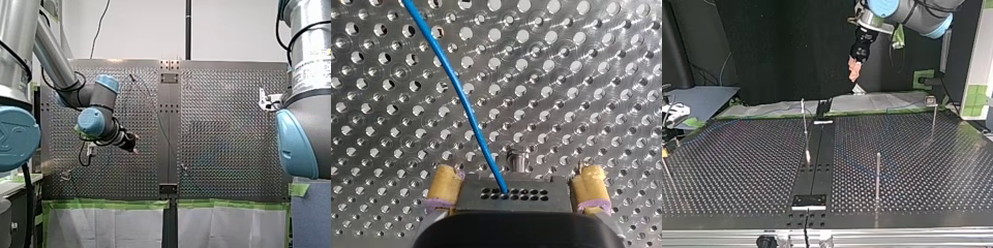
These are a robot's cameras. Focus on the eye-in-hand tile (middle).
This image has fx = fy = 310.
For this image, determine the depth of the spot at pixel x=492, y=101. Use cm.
24.4

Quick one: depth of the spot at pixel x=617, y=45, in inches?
8.6

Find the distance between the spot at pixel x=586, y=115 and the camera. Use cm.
24.3

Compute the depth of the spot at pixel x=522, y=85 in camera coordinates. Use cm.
23.6

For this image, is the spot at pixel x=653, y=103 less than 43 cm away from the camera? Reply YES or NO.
YES

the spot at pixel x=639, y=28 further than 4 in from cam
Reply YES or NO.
YES

